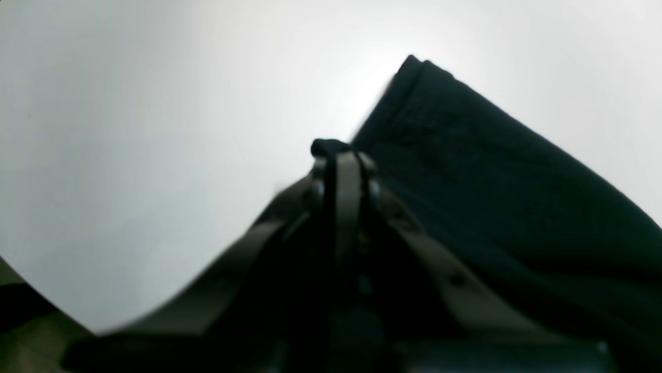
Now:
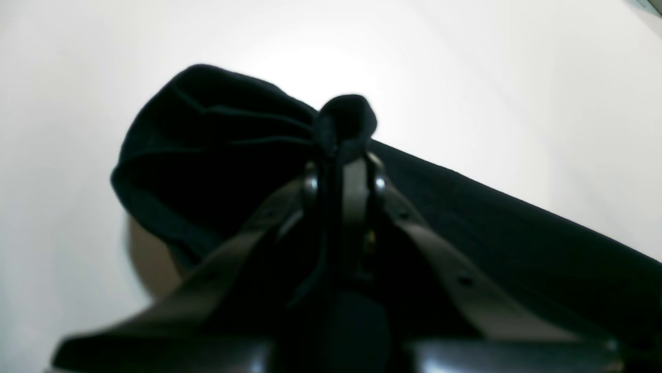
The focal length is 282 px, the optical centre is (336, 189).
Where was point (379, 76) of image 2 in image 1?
[649, 80]
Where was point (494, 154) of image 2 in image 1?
out of view
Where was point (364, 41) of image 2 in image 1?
[642, 29]
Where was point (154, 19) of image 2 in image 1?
out of view
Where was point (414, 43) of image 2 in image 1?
out of view
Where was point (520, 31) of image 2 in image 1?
out of view
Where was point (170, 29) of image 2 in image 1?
out of view
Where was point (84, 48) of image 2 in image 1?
out of view
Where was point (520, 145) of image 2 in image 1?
out of view
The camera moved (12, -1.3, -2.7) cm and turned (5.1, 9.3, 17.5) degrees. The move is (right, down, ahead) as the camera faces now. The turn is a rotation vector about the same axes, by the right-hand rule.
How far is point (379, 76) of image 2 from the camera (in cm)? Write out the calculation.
Same point in image 1: (649, 80)
Lens distortion: too large to triangulate
Estimated depth ≈ 26.7 cm
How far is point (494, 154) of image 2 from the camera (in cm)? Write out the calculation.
Same point in image 1: out of view, so can't triangulate
Estimated depth ≈ 27.7 cm
